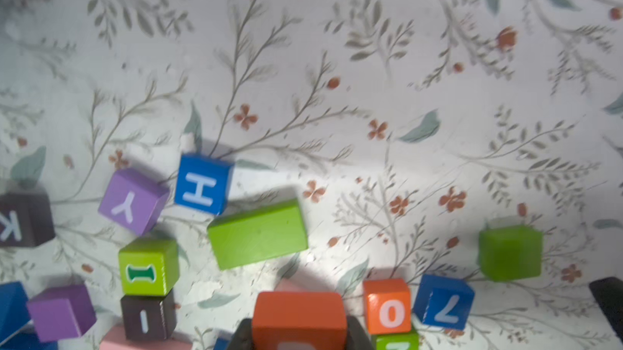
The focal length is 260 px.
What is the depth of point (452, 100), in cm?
16.4
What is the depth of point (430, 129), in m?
0.168
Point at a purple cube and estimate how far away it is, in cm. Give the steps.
Position in the image: (134, 199)
Edges: (120, 224), (146, 177)
Size in the image = sqrt((146 - 120)**2 + (224 - 177)**2) = 54 px
True size ~ 3.2 cm
Distance from the camera = focal length * true size / size in the image = 260 * 3.2 / 54 = 15.4 cm
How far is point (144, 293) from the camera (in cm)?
16.7
